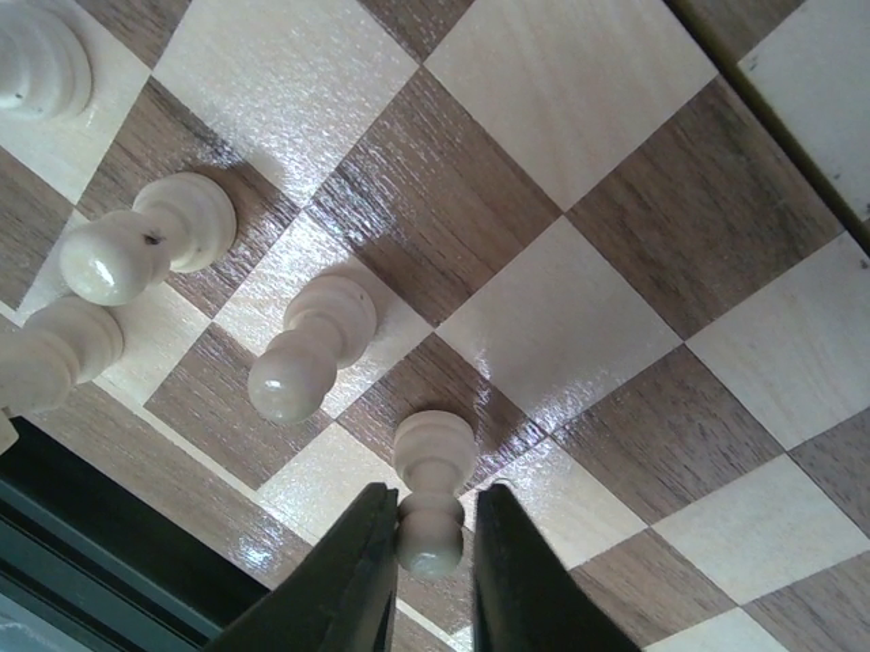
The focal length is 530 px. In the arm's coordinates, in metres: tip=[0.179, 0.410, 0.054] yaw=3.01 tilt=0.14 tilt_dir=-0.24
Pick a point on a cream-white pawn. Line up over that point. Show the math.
Cream-white pawn: at (180, 224)
Going straight down, the gripper lands at: (441, 513)
Gap right in the picture ≈ -0.039 m
Gap up in the picture ≈ 0.051 m
Picture right, in the arm's axes = (cos(yaw), sin(yaw)) = (cos(3.01), sin(3.01)) = (-0.991, 0.131)
Picture up, in the arm's axes = (-sin(yaw), cos(yaw)) = (-0.131, -0.991)
Move = gap right · picture right + gap up · picture up = -0.039 · (-0.991, 0.131) + 0.051 · (-0.131, -0.991) = (0.032, -0.056) m
Goal = tip + move = (0.179, 0.410) + (0.032, -0.056) = (0.211, 0.354) m
Distance to move = √(0.032² + (-0.056)²) = 0.064 m
Lined up already (within 0.02 m)? 0.064 ≥ 0.02, so no
